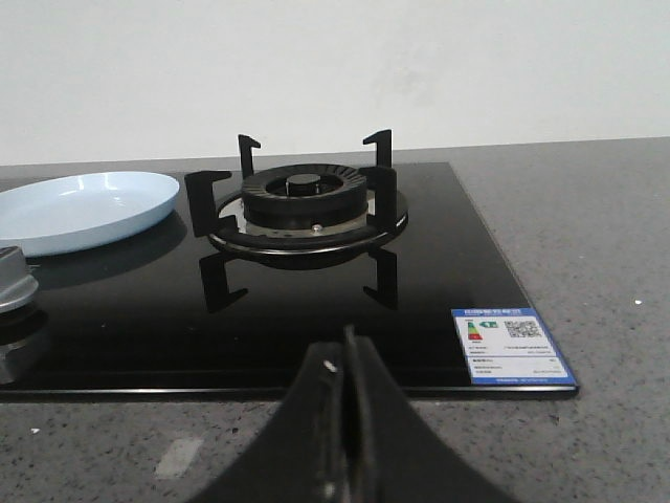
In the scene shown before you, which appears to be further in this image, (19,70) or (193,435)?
(19,70)

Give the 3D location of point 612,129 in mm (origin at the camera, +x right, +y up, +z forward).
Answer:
(372, 145, 688)

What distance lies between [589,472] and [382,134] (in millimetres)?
349

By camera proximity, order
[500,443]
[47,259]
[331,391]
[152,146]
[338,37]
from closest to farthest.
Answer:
[331,391] → [500,443] → [47,259] → [338,37] → [152,146]

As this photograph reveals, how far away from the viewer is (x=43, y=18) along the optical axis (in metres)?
0.663

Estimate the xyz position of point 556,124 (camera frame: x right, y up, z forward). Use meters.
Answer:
(0.298, 0.152, 0.688)

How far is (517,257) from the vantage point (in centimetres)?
37.2

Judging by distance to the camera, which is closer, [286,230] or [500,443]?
[500,443]

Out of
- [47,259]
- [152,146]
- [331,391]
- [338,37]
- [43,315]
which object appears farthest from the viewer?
[152,146]

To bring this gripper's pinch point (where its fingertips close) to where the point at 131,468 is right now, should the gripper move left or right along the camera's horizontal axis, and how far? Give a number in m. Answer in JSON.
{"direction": "left", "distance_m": 0.083}

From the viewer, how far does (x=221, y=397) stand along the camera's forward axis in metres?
0.243

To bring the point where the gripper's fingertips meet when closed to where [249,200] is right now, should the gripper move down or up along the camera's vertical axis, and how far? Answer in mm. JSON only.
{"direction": "up", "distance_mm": 63}

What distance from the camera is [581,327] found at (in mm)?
284

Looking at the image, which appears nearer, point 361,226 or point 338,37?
point 361,226

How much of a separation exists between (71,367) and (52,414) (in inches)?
1.22

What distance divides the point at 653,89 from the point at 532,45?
169 mm

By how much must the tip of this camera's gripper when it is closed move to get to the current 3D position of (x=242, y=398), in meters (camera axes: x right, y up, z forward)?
(-0.045, -0.042, 0.125)

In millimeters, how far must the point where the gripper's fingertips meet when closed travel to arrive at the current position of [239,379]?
145

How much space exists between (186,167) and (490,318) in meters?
0.507

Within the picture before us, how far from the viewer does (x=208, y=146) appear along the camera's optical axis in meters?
0.724

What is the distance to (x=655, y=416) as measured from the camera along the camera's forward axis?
0.220m

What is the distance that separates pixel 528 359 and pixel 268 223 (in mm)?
229

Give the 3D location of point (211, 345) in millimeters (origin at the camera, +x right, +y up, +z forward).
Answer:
(-64, -57, 277)

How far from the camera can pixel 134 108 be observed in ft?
2.318

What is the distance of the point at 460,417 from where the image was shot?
22.5 centimetres

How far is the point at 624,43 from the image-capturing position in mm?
642

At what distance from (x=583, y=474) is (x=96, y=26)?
0.711 meters
